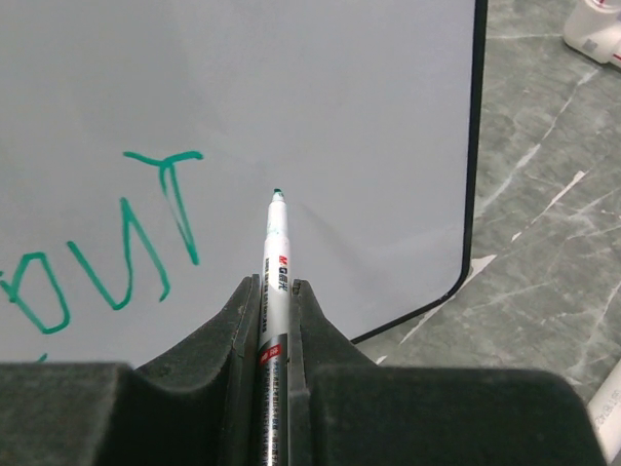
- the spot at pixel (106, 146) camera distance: 7 inches
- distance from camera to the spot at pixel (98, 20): 6 inches
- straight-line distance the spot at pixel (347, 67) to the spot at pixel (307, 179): 2 inches
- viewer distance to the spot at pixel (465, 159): 9 inches
